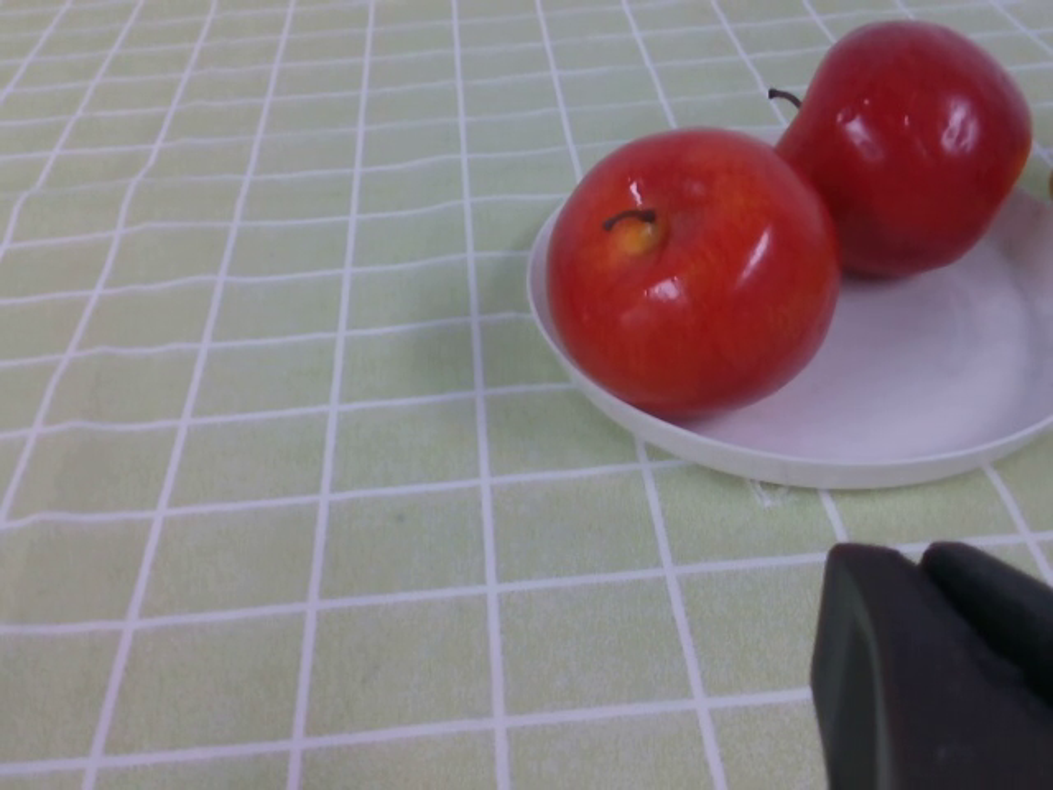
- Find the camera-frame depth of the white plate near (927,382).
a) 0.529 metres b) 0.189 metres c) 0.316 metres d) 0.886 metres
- c) 0.316 metres
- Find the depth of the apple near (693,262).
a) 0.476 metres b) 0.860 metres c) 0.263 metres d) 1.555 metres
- c) 0.263 metres
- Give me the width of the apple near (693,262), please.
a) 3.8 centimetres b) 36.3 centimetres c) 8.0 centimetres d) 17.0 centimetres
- c) 8.0 centimetres
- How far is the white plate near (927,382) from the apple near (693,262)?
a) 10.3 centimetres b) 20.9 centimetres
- a) 10.3 centimetres
